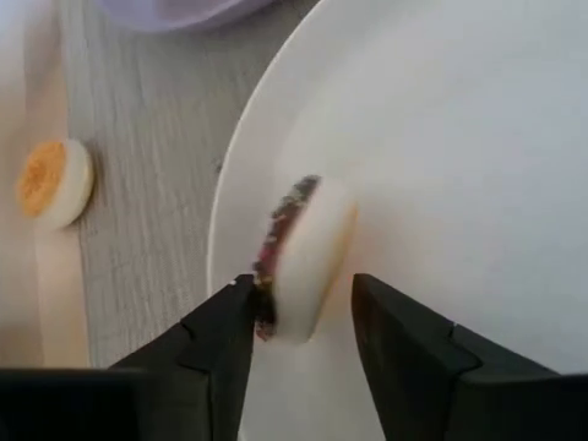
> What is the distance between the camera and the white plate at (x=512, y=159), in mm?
~120 mm
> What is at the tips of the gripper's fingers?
A small, pale rounded object with a dark, speckled reddish-brown side is at the fingertips.
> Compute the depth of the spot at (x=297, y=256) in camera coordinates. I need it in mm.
~100 mm
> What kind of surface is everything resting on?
A grey, wood-grain surface
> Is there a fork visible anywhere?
No, there isn't one.
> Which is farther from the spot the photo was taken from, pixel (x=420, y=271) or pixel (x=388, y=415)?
Pixel (x=420, y=271)
